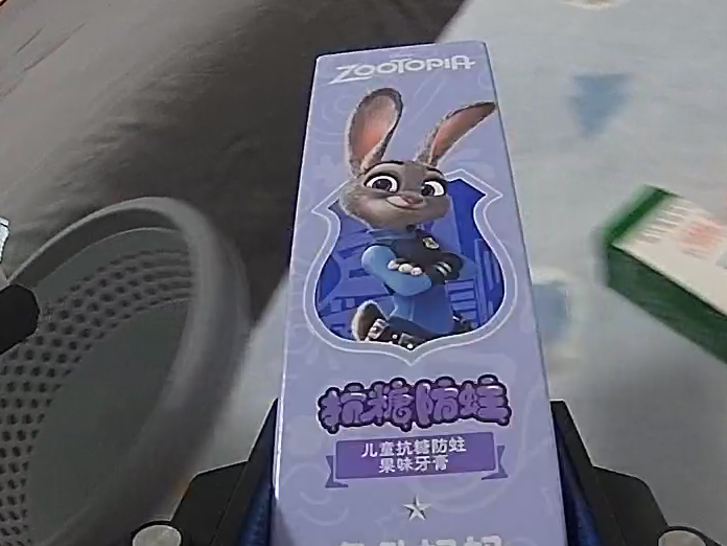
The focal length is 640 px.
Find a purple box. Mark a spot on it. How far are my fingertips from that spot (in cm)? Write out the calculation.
Where the fingertips would meet: pixel (423, 452), depth ≈ 12.9 cm
Purple box: pixel (417, 545), depth ≈ 8.7 cm
Ahead = object depth − fingertip depth = 8.7 − 12.9 = -4.2 cm
Right of the fingertips ≈ -0.1 cm
Down from the fingertips ≈ 0.3 cm
Total distance = √(ahead² + right² + down²) = √((-4.2)² + (-0.1)² + 0.3²) = 4.2 cm
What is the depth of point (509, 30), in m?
0.399
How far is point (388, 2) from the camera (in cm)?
73.0
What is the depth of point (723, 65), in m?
0.311
